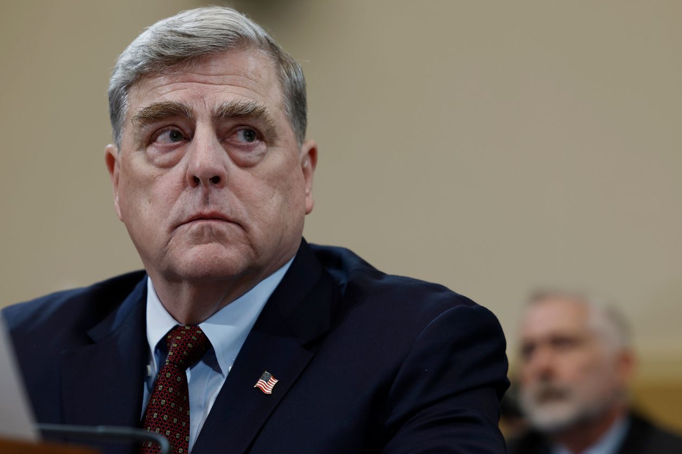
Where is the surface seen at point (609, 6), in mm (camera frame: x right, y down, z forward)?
(1473, -1210, 9783)

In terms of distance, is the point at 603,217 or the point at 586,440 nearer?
the point at 586,440

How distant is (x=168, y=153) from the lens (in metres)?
4.55

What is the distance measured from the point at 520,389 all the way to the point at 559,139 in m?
1.69

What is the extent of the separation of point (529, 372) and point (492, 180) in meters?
1.68

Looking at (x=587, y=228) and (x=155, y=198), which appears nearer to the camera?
(x=155, y=198)

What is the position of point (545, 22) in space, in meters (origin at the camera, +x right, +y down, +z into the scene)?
(1.13, -1.13, 9.83)

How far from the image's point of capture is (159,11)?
1044cm

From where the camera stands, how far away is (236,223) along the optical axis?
437 centimetres

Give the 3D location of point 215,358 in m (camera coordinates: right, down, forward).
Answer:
(-0.31, 0.32, 4.42)

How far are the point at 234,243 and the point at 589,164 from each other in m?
5.61

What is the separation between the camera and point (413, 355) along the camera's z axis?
161 inches

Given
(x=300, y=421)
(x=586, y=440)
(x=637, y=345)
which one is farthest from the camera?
(x=637, y=345)

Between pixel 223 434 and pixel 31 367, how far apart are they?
1.01 m

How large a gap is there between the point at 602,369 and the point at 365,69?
8.37 ft

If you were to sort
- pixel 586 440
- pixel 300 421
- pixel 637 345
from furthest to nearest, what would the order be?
pixel 637 345, pixel 586 440, pixel 300 421

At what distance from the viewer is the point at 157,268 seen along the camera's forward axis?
15.1ft

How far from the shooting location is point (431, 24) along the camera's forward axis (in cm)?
1007

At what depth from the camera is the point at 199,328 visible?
4.48 m

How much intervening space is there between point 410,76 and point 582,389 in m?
2.52

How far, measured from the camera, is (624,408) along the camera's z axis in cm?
806

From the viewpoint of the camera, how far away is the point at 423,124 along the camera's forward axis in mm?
10009
